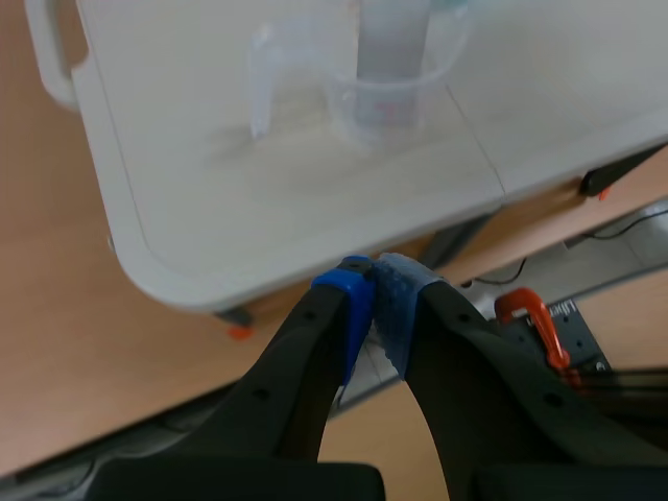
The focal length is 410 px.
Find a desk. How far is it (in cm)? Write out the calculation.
Pixel: (210, 209)
Endpoints: (93, 156), (625, 156)
Span in the image = 625 - 93 = 532 px
Actual span ≈ 41.9 cm
Distance = focal length * actual span / span in the image = 410 * 41.9 / 532 = 32.3 cm
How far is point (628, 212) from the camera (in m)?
0.55
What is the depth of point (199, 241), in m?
0.29
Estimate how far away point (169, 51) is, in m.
0.33
